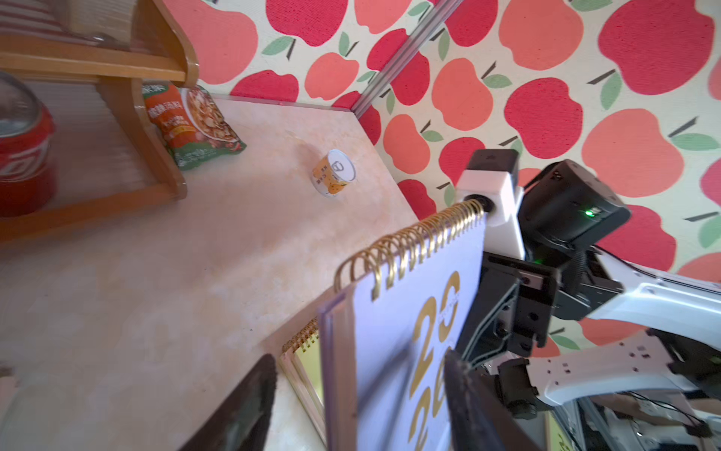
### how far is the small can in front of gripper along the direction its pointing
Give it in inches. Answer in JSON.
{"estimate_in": 16.5}

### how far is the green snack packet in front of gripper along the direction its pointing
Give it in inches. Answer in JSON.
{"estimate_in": 12.8}

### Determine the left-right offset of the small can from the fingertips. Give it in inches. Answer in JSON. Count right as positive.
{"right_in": -1.6}

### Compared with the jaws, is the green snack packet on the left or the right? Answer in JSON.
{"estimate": "left"}

